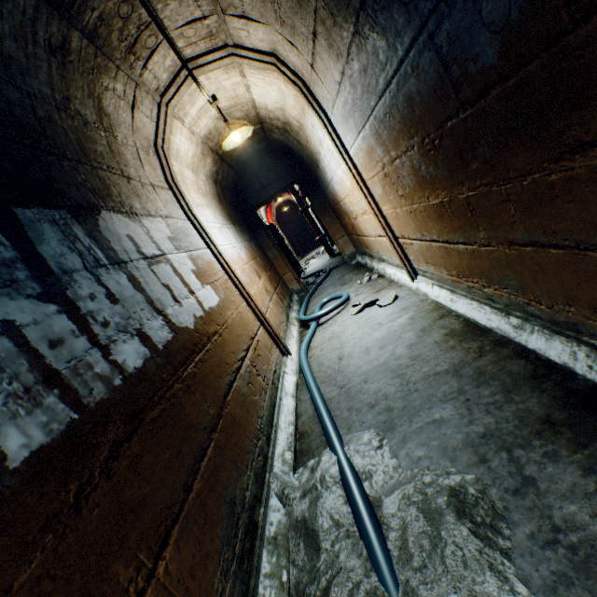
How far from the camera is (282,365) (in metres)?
3.13

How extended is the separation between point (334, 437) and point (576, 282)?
140 centimetres

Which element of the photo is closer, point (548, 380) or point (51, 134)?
point (548, 380)

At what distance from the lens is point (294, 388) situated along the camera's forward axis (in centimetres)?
278

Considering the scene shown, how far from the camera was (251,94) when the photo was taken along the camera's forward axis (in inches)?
145

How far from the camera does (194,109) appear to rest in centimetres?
341

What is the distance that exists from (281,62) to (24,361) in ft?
10.0

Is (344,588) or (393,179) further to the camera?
(393,179)

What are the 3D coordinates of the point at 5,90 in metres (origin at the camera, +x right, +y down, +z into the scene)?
(-1.39, -0.99, 1.42)

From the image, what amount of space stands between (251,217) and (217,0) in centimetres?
435

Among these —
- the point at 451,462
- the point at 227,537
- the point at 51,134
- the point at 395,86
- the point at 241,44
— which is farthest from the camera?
the point at 241,44

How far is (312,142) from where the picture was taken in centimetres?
414

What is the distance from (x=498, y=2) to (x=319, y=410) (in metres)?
2.12

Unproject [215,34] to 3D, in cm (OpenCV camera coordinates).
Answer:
(-71, -226, 256)

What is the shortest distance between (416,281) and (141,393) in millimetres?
2778

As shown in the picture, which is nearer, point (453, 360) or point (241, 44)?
point (453, 360)

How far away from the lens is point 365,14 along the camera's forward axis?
4.62 feet

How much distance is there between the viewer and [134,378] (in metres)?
1.25

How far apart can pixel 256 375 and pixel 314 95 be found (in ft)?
8.50

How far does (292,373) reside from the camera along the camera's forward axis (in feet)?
10.1

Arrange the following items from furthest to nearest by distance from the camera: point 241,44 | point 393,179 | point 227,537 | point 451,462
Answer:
point 241,44, point 393,179, point 451,462, point 227,537

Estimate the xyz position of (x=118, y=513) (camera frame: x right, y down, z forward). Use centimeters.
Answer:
(-54, 65, 90)

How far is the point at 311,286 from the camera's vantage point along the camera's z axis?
23.6 ft
